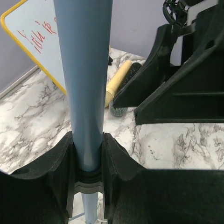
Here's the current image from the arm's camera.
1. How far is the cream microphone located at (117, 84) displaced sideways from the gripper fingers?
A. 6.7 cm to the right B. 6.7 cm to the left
A
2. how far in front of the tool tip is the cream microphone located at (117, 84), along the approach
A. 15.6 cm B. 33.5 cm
B
